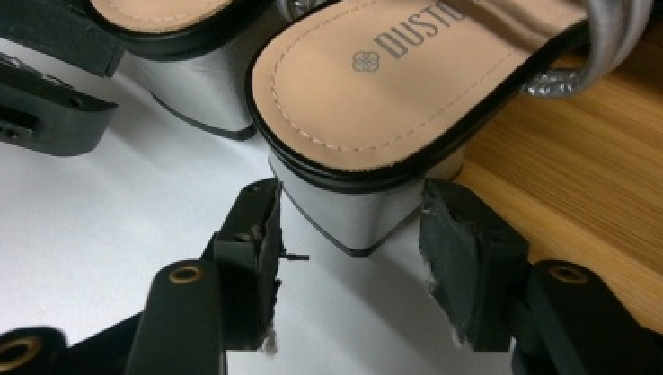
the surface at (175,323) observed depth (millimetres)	56
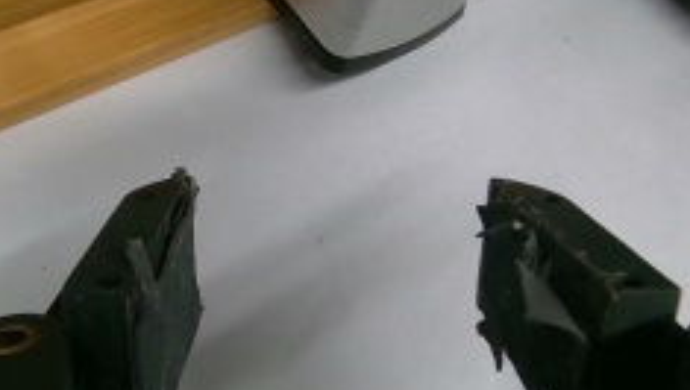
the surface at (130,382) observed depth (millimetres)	71
